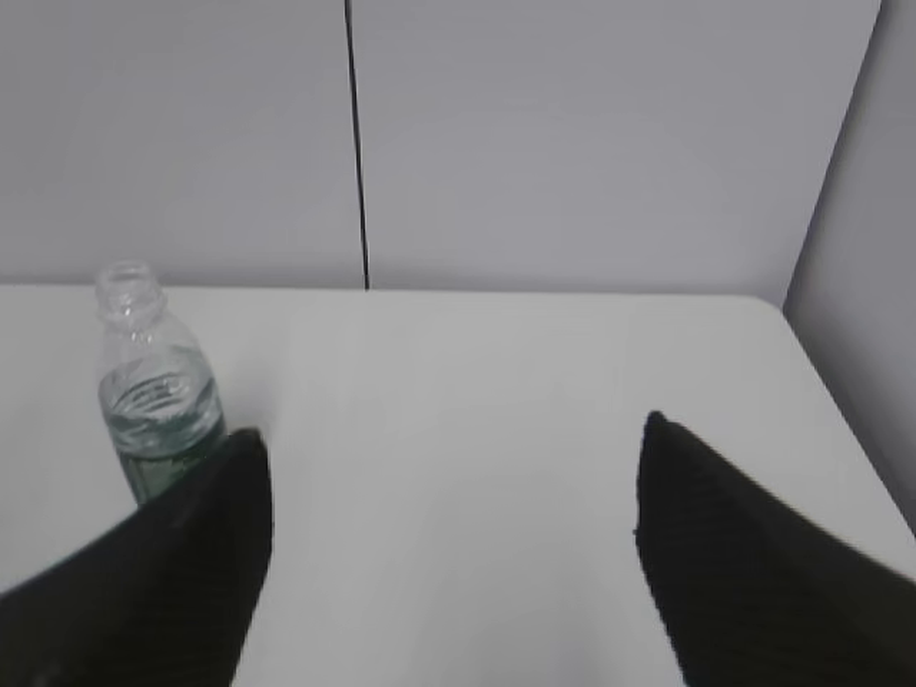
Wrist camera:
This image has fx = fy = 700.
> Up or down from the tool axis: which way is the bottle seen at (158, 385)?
down
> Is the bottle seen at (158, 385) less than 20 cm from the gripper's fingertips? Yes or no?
no
